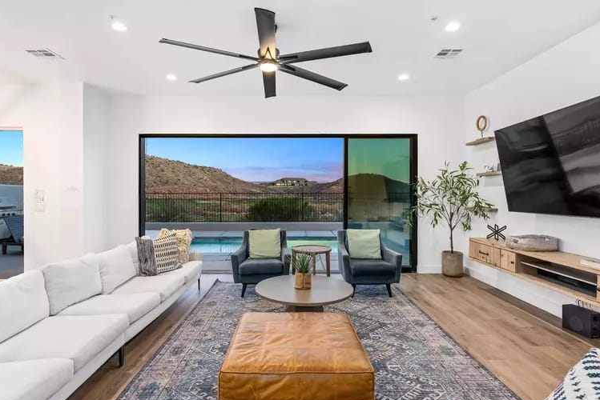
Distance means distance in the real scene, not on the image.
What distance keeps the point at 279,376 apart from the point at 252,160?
9990 mm

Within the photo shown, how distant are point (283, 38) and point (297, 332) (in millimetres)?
2859

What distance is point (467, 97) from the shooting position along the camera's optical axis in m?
5.38

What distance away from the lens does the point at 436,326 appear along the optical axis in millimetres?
3242

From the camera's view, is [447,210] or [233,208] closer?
[447,210]

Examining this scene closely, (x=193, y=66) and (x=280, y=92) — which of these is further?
(x=280, y=92)

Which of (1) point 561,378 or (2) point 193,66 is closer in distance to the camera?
(1) point 561,378

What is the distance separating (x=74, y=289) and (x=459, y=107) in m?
5.88

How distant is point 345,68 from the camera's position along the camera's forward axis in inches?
165

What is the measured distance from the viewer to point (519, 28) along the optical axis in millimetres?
3179

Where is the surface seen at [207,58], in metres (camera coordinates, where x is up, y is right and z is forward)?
(1.72, -1.13, 3.83)

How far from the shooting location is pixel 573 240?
11.3 ft

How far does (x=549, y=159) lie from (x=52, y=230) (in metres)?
6.60

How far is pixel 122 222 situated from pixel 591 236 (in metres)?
6.28

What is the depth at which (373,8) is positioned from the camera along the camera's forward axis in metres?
2.81

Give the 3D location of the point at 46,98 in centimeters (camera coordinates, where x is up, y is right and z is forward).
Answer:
(157, -395, 485)

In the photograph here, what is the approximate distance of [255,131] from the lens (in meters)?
5.39

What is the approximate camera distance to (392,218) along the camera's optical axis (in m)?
5.63

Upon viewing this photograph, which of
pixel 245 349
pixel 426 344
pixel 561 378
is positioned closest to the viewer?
pixel 245 349

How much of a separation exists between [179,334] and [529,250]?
3818 mm

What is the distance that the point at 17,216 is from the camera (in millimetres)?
5957

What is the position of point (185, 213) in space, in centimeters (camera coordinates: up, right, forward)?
(-46, -395, 1084)

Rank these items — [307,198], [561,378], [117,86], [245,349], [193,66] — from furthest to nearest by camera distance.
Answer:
[307,198], [117,86], [193,66], [561,378], [245,349]
